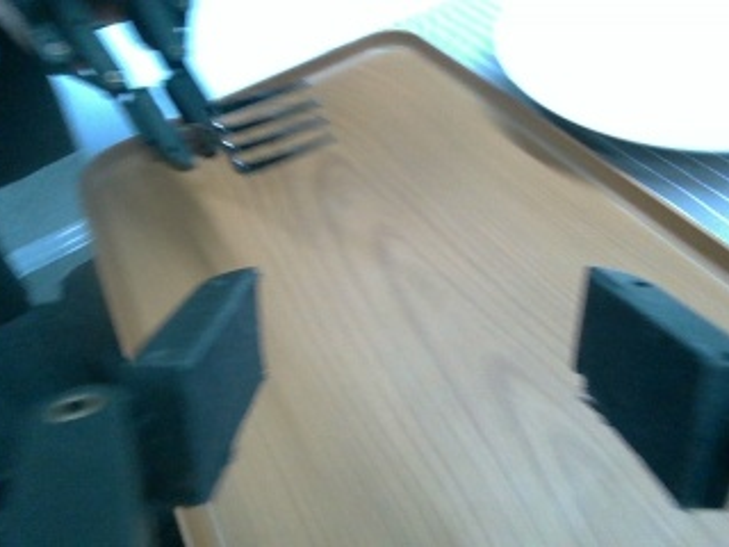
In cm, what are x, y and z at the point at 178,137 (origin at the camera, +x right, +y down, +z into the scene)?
(-8.2, -6.0, 22.1)

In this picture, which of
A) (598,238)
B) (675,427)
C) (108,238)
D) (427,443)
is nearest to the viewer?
(675,427)

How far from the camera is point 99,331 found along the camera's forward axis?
0.868ft

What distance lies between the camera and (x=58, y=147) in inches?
58.15

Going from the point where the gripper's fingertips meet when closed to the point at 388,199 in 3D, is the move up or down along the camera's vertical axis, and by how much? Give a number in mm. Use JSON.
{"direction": "up", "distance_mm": 49}

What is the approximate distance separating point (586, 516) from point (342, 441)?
0.098m

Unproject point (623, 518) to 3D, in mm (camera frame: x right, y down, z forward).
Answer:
(95, 90, 178)

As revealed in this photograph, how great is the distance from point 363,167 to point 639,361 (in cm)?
24.5

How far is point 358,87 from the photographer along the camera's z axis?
0.358 m

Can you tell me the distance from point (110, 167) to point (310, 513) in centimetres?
26.7

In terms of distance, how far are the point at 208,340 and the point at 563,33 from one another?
0.361 m

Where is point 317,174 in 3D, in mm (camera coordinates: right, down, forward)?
(-29, -62, 309)

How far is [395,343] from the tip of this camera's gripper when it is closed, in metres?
0.124

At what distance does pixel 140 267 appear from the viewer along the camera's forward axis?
11.19 inches

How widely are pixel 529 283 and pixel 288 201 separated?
14.7cm

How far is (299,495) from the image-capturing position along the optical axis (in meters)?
0.199

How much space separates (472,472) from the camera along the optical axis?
0.639ft

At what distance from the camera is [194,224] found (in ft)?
0.979

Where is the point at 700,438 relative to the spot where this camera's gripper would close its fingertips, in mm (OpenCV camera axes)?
(36, 17, -44)

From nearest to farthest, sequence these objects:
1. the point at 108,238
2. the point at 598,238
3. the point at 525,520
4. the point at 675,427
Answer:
the point at 675,427 < the point at 525,520 < the point at 598,238 < the point at 108,238

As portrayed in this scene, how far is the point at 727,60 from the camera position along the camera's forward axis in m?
0.310

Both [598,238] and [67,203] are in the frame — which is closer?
[598,238]

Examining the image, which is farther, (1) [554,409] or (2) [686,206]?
(2) [686,206]

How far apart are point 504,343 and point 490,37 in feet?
0.875

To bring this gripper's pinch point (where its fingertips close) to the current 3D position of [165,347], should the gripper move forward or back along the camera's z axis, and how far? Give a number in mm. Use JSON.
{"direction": "back", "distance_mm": 40}

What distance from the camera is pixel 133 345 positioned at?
9.87 inches

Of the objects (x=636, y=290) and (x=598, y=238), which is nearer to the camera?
(x=636, y=290)
